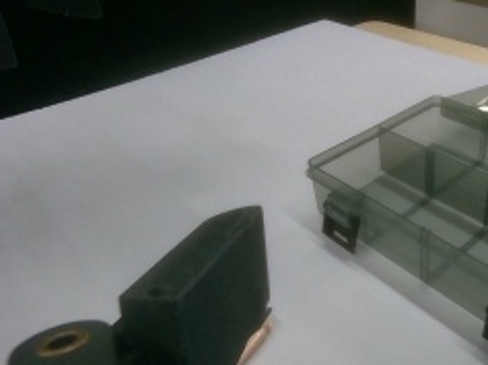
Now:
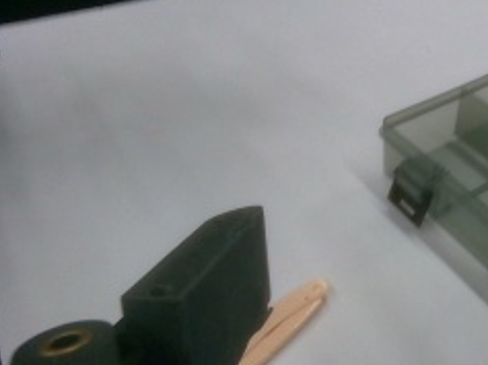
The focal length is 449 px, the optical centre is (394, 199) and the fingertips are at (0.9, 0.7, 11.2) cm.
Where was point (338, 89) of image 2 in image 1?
[271, 148]
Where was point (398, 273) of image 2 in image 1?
[338, 296]
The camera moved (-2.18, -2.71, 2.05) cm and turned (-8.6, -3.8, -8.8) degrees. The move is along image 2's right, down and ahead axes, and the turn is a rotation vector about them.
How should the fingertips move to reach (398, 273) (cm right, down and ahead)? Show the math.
Match in image 1: (338, 296)
Lens distortion: small
Corrected for the turn = (338, 296) rotated by (8.6, 3.8, 8.8) degrees = (360, 220)
Shift in y = 220 − 273 = -53 px
Pixels from centre = 220 − 199 = 21 px
Depth = (focal length × move down − pixels from centre × move ahead) ÷ shift = (449 × (-2.71) − 21 × 2.05) ÷ (-53) = (-1216.79 − 43.05) ÷ (-53) = -1259.84 ÷ (-53) = 23.8 cm
Right of the camera = (x − centre x) × depth ÷ focal length = (398 − 394) × 23.8 ÷ 449 = 0.2 cm
Down from the camera = (y − centre y) × depth ÷ focal length = (273 − 199) × 23.8 ÷ 449 = 3.9 cm
From the fingertips = (right, down, depth) − fingertips = (0.2, 3.9, 23.8) − (0.9, 0.7, 11.2) = (-0.7, 3.2, 12.6) cm
Would the fingertips close on that exact spot? no
